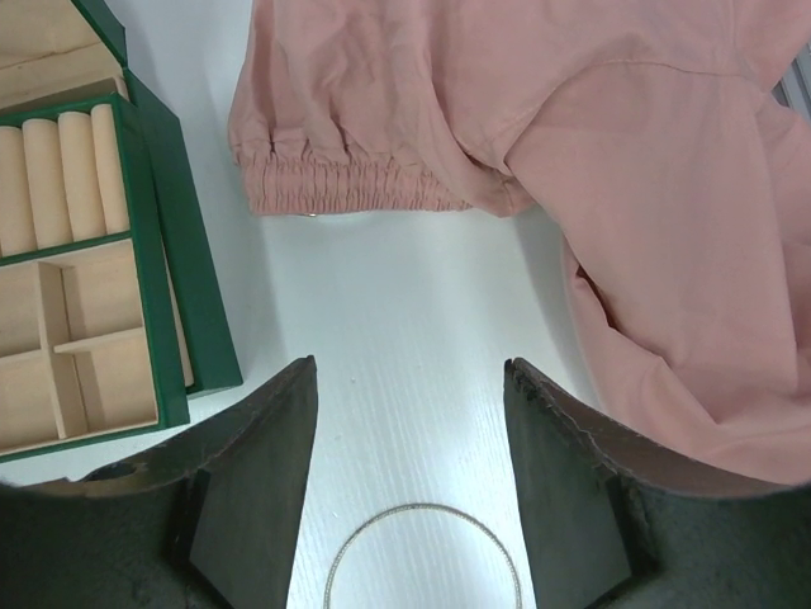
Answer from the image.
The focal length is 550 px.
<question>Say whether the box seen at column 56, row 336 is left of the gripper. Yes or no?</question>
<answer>Yes.</answer>
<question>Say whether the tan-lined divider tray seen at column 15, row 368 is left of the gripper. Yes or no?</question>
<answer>Yes.</answer>
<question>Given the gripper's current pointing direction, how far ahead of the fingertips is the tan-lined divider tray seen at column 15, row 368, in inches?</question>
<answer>That'd be 2.2 inches.</answer>
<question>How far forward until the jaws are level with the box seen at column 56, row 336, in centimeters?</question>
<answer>The box seen at column 56, row 336: 6.6 centimeters.</answer>
